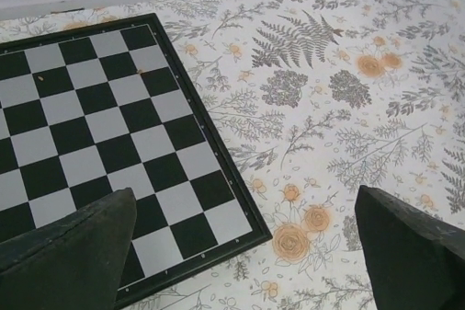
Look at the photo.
my fingertips and the chequered board at <14, 132>, less than 22 centimeters apart?
nope
